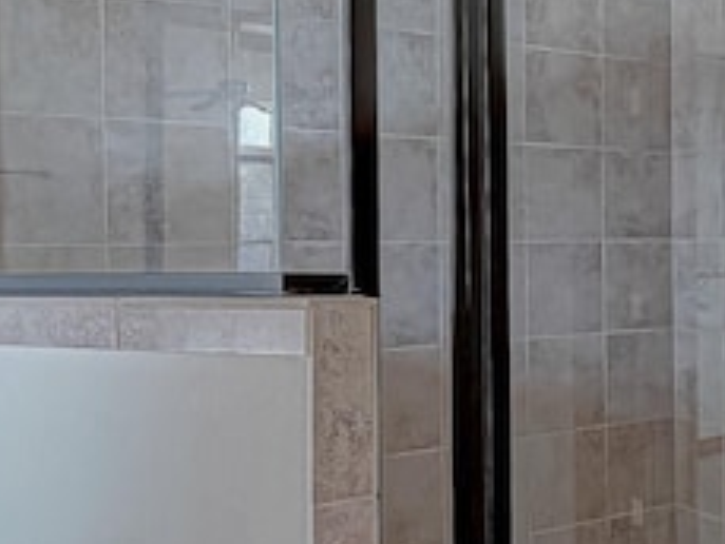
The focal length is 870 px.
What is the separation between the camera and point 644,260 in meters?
2.11

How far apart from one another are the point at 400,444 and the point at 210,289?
1.65ft

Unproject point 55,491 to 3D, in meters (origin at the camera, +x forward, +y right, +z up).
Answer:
(1.17, -0.39, -0.28)

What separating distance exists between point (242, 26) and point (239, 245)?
0.50m

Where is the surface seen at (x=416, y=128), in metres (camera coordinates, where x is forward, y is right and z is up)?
(1.38, 0.09, 0.23)

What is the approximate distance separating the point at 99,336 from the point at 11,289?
0.27 m

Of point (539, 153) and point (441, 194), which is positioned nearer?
point (441, 194)

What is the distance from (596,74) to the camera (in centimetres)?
205

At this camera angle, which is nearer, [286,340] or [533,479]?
[286,340]

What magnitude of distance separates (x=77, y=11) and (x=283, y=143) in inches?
30.3

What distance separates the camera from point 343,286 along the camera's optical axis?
40.7 inches

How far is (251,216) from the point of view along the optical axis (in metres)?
1.71

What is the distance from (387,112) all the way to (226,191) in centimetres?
63

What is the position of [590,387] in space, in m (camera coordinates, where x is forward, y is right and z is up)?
(2.06, 0.55, -0.27)

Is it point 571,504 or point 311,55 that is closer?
point 311,55

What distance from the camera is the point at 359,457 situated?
981mm

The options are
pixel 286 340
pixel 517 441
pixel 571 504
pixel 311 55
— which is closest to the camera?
pixel 286 340

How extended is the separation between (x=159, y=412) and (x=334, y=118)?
46cm

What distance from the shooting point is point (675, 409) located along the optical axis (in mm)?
2100

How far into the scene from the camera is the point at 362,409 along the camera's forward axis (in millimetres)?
986

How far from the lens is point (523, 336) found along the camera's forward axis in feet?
5.51

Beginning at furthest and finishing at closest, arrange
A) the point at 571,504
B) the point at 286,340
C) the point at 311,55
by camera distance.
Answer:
the point at 571,504
the point at 311,55
the point at 286,340

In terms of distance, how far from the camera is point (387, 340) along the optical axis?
1466 millimetres
